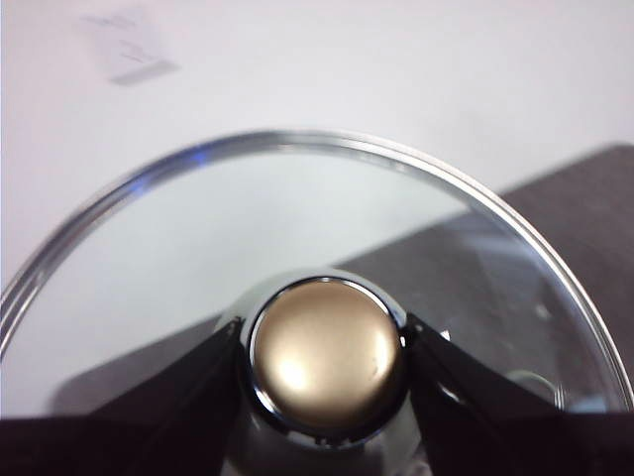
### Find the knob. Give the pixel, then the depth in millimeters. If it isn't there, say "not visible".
(325, 352), 114 mm

